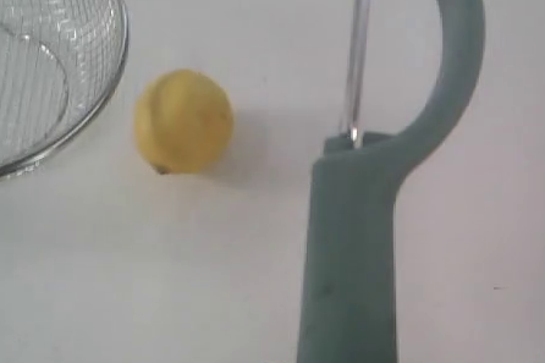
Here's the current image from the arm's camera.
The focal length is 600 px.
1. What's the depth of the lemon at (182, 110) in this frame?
35.4 centimeters
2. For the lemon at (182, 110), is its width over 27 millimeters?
yes
